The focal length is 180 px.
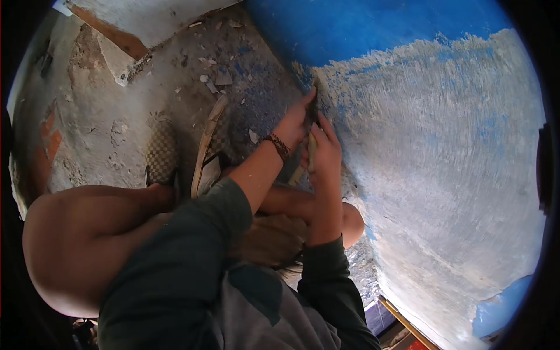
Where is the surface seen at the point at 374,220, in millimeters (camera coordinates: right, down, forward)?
(330, 172, 520)

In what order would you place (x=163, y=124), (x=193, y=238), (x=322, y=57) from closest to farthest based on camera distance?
(x=193, y=238) < (x=322, y=57) < (x=163, y=124)

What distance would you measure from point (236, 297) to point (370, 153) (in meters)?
0.371

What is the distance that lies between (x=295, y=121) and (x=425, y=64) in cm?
24.7

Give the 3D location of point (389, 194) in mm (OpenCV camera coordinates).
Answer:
(272, 60, 365)

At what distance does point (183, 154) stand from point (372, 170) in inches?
18.75

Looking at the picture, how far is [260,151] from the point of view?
0.301 m

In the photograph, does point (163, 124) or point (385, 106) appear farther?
point (163, 124)

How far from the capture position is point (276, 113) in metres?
0.461

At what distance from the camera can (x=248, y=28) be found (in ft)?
1.283

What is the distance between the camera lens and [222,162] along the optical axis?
14.90 inches

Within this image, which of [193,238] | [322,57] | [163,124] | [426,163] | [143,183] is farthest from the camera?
[143,183]

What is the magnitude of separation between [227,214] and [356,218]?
13.39 inches

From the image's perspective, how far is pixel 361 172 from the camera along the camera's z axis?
44.1 cm

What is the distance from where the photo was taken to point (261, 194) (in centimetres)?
29.6

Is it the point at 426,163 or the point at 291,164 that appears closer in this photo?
the point at 426,163

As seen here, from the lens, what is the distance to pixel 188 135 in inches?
16.64

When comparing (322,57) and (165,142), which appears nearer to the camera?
(322,57)

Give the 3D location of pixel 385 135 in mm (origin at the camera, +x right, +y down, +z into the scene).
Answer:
(200, -62, 283)

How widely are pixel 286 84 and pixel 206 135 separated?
25.8 centimetres

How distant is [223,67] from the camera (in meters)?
0.403

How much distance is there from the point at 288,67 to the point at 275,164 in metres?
0.286

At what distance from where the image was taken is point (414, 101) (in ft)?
0.596
